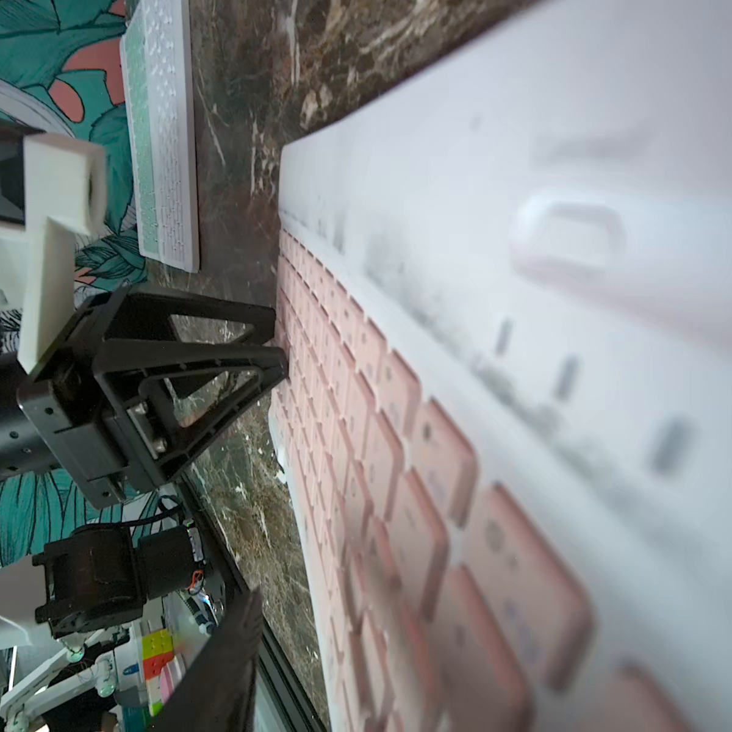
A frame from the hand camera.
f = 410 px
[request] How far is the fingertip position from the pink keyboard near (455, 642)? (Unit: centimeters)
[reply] The pink keyboard near (455, 642) is 2.8 cm away.
